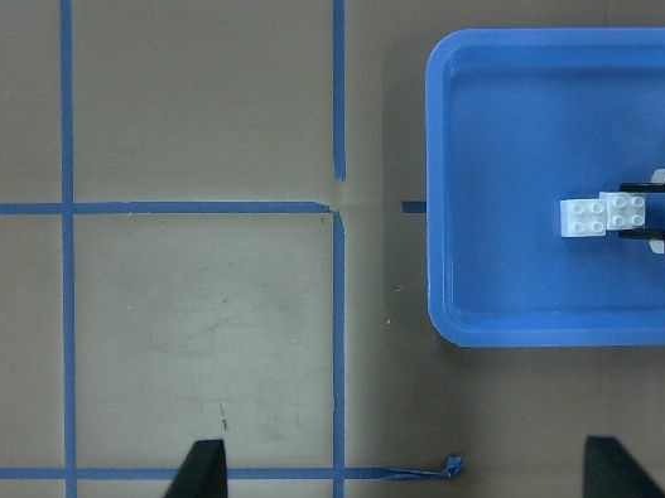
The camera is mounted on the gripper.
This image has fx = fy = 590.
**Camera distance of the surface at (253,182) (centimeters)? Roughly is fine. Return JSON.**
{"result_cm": 52}

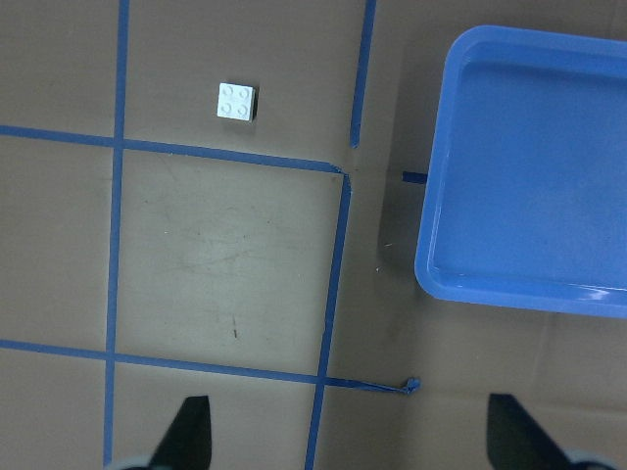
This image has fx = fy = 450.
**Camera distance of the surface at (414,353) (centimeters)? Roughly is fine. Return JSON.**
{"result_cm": 51}

